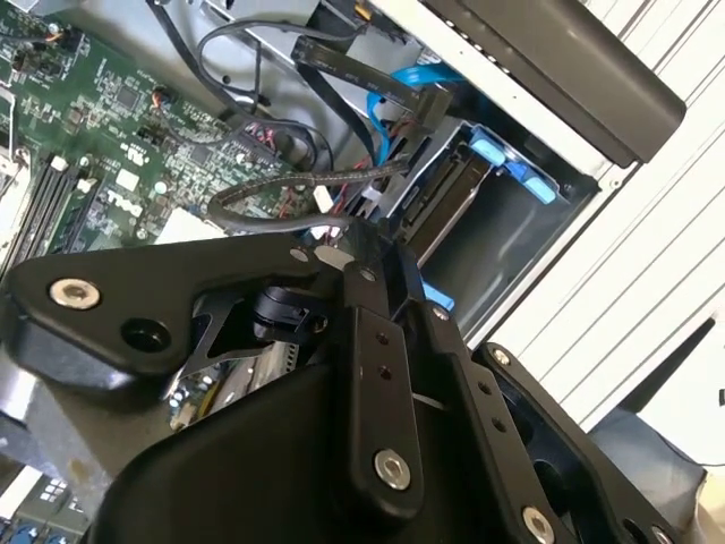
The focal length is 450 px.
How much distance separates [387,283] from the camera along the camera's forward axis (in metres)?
0.15

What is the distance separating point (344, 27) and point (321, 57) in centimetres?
9.7

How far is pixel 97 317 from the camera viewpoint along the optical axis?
0.07 metres

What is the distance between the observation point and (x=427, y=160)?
0.21m

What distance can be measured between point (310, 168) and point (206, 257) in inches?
10.06

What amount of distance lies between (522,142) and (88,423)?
194 mm

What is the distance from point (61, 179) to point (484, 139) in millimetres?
292

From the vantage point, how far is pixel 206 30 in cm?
30.8

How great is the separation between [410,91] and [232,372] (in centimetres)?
27.3

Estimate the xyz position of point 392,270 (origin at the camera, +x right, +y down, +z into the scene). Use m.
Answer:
(0.011, 0.000, 0.151)

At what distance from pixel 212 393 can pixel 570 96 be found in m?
0.35

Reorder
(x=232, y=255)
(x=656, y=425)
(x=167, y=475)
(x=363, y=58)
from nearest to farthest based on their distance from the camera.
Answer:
(x=167, y=475), (x=232, y=255), (x=363, y=58), (x=656, y=425)

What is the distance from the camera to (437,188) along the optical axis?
0.699 ft

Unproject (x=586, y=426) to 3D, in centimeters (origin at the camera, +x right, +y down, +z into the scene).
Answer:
(23.9, 16.6, 47.2)

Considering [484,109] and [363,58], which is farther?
[363,58]

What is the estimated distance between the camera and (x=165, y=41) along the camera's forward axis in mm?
310

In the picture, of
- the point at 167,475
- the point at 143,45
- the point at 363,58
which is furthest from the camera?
the point at 143,45

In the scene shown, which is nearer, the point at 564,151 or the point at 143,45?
the point at 564,151

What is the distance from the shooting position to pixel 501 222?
267 millimetres

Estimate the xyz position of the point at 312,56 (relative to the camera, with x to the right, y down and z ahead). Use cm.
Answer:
(-1.6, -7.0, 14.5)

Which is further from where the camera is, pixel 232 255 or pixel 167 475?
pixel 232 255

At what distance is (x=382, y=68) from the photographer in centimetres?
23.9

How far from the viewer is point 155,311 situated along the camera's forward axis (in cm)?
7.6
